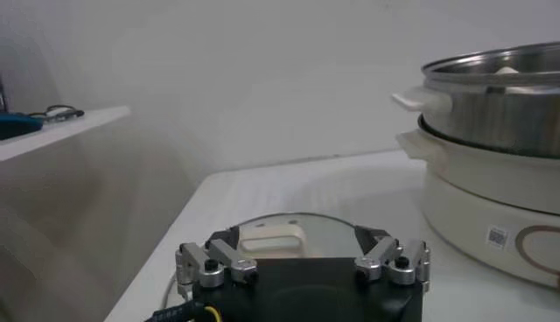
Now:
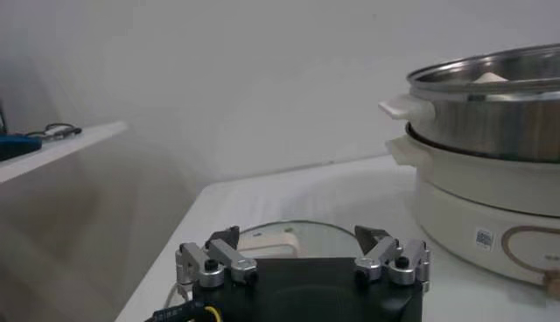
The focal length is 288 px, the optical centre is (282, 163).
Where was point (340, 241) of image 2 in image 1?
[346, 235]
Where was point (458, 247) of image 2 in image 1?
[468, 245]
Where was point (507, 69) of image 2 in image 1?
[526, 64]
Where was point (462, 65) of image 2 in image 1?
[480, 58]
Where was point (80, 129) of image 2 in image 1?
[82, 112]
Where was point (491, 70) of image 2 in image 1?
[509, 64]
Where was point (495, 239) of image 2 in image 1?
[509, 238]
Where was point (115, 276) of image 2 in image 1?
[114, 262]
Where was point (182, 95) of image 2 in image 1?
[187, 82]
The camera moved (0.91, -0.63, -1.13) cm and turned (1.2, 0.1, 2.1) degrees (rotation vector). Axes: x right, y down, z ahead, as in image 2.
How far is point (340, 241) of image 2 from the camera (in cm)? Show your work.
In image 1: (346, 235)
Lens distortion: small
Corrected for the turn = (346, 235) rotated by (-1.2, -0.1, -2.1) degrees = (349, 239)
Disparity in x = 349 - 340 = 9 px, too small to triangulate
Estimated depth ≈ 43.0 cm
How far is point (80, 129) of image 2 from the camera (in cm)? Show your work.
In image 1: (82, 112)
Lens distortion: small
Corrected for the turn = (82, 112) rotated by (-1.2, -0.1, -2.1) degrees = (80, 125)
Disparity in y = 125 - 129 = -4 px, too small to triangulate
Estimated depth ≈ 57.4 cm
